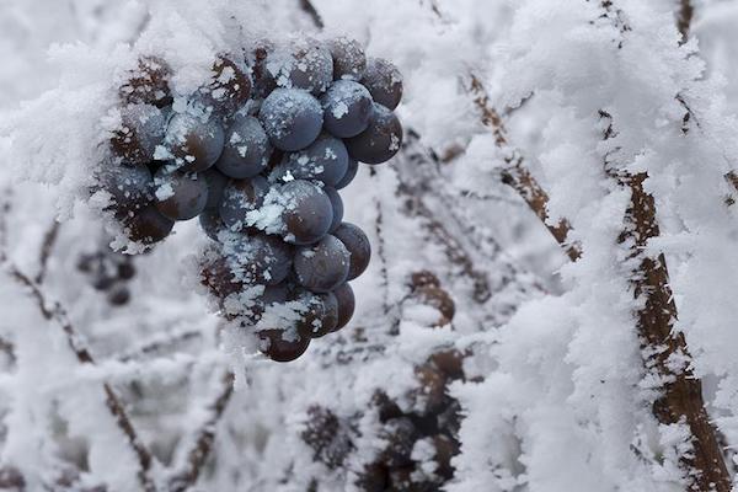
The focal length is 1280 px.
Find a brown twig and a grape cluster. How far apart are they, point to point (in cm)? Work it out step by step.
Brown twig: pixel (522, 172), depth ≈ 33.8 cm
Grape cluster: pixel (258, 175), depth ≈ 26.7 cm
Difference across the image ≈ 6.4 cm
Depth difference = 33.8 - 26.7 = 7.1 cm
Total distance = √(difference across the image² + depth difference²) = √(6.4² + 7.1²) = 9.6 cm
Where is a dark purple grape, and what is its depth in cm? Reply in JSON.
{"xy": [316, 161], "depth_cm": 26.5}
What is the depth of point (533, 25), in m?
0.254
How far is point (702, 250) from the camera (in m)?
0.246
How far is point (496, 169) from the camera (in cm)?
34.2
